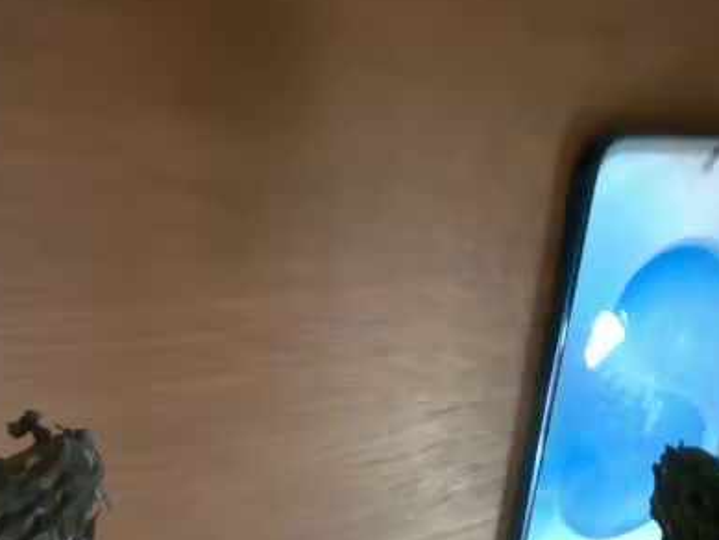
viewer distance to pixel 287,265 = 13.6 centimeters
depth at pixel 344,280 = 14.2 centimeters
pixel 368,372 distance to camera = 15.3 centimeters
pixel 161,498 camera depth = 14.7 centimeters
